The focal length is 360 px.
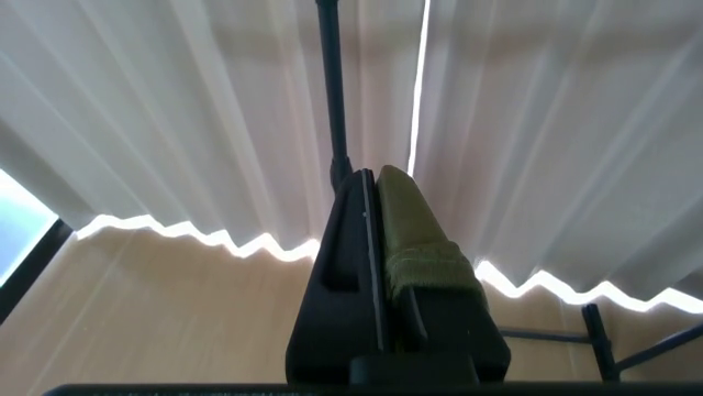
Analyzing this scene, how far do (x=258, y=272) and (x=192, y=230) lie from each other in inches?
12.69

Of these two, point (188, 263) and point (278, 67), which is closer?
point (278, 67)

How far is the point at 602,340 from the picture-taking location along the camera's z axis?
1.073 meters

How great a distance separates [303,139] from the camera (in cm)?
87.8

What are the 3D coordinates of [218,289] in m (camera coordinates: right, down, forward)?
(-0.470, 0.334, 1.326)

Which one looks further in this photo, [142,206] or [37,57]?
[142,206]

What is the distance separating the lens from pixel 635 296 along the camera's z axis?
1110 mm

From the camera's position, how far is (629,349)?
106.6 centimetres

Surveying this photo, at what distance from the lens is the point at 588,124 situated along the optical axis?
679mm

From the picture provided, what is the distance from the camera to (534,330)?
1.125m

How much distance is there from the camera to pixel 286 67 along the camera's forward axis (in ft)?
2.370

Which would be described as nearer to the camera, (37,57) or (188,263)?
(37,57)

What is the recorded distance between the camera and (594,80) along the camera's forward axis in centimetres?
61.8

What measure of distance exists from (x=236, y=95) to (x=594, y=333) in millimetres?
1219

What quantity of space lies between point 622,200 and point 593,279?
380mm

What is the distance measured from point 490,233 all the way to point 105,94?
104.7 centimetres

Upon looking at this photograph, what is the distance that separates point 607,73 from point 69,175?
1.602 metres

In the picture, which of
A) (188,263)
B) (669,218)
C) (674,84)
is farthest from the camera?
(188,263)

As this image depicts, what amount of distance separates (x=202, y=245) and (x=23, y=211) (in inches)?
27.15

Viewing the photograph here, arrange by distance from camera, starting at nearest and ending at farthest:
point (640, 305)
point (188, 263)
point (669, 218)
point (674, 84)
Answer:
point (674, 84) → point (669, 218) → point (640, 305) → point (188, 263)

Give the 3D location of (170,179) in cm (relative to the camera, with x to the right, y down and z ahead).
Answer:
(-55.6, -6.0, 114.6)

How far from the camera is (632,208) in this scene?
82.8cm

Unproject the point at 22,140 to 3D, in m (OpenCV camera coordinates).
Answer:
(-1.066, -0.192, 1.193)
